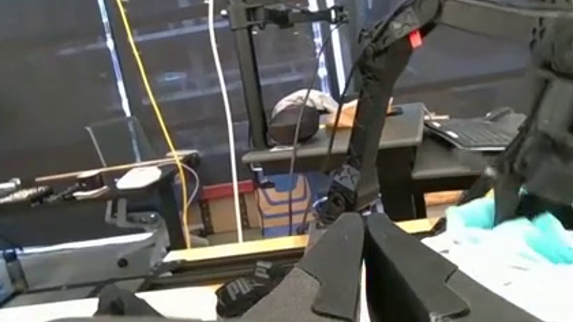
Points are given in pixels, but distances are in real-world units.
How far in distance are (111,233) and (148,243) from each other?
335 mm

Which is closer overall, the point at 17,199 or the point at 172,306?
the point at 172,306

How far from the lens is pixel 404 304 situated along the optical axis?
6.8 cm

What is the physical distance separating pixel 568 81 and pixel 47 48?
343.4cm

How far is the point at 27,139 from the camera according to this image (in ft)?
10.817

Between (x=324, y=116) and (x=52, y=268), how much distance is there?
283.6 cm

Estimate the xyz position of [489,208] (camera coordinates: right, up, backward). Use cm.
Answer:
(24.4, -5.7, -51.7)

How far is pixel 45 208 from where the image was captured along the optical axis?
203.9 cm

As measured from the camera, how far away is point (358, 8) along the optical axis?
44.06 inches

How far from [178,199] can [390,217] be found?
1.627 meters

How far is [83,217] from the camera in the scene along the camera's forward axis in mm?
3384

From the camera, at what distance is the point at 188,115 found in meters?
3.235

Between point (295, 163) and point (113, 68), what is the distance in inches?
98.20

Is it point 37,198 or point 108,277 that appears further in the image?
point 108,277

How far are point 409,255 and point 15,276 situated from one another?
12.067ft

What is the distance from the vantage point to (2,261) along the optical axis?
3201mm

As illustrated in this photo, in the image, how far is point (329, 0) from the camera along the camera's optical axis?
3091 millimetres

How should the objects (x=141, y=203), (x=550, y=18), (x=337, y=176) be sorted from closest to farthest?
(x=550, y=18), (x=337, y=176), (x=141, y=203)

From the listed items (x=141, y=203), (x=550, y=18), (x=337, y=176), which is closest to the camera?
(x=550, y=18)

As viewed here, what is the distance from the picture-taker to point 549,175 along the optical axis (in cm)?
45.2

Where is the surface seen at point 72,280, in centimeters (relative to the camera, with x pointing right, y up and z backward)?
(-140.8, -79.0, -299.1)

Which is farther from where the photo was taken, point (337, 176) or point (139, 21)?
point (139, 21)

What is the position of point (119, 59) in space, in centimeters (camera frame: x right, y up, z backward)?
(-117.3, 71.6, -316.6)
